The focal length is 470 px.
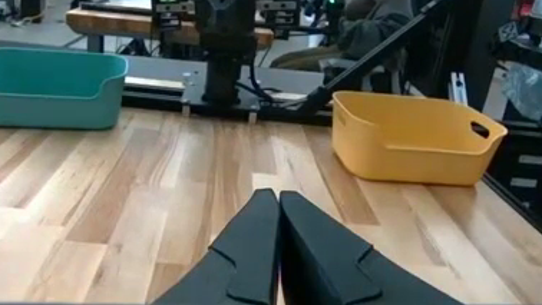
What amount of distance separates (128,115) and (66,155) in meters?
0.172

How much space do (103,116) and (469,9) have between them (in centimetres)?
56.7

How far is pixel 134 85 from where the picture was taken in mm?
794

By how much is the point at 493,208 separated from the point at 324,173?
0.670 ft

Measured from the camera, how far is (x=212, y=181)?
21.26 inches

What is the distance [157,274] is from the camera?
1.226 feet

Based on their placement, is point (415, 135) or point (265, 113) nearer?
point (415, 135)

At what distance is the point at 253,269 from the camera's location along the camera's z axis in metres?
0.067

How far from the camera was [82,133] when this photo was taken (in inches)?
24.28

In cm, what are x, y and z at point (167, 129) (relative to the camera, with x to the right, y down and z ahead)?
(-15.3, -3.4, 67.1)

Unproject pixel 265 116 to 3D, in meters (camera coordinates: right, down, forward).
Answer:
(-0.010, -0.059, 0.764)

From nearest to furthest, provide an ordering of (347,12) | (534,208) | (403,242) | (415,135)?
(403,242) → (415,135) → (534,208) → (347,12)

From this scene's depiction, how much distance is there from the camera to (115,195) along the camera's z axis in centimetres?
48.0

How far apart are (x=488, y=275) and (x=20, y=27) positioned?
218.99 inches

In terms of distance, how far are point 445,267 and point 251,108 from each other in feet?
1.315

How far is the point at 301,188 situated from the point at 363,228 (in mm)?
96

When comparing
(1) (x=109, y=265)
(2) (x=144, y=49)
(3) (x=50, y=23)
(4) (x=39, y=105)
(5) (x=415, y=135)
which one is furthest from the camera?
(3) (x=50, y=23)

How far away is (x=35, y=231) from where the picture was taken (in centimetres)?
40.1

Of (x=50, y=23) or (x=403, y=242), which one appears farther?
(x=50, y=23)

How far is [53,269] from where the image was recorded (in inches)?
14.09

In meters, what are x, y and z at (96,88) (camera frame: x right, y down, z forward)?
(-0.276, -0.102, 0.713)

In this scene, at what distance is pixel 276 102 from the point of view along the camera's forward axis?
2.566ft

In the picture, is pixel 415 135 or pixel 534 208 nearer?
pixel 415 135
